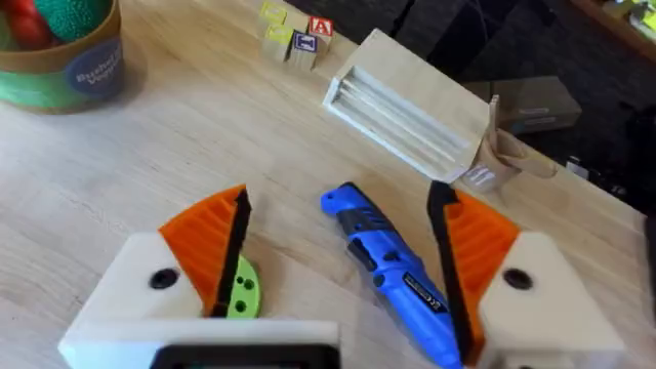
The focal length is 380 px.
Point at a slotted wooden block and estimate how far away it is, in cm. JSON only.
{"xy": [411, 108], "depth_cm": 44.3}
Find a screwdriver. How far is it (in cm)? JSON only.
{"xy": [395, 269], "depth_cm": 34.7}
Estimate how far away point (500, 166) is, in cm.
43.3
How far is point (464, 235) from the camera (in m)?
0.14
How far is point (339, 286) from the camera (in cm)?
37.2
